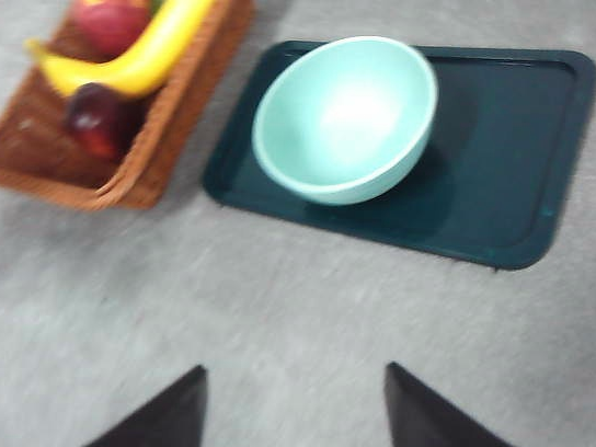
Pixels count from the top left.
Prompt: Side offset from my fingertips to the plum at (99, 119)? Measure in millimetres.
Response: Should be 157 millimetres left.

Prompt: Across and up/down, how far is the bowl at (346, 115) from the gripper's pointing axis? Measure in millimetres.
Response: Go 40 millimetres right and 40 millimetres up.

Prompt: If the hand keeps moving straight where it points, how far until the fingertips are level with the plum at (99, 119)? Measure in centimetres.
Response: The plum at (99, 119): 31.0 centimetres.

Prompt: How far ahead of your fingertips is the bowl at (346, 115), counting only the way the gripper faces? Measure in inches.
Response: Looks like 11.2 inches.

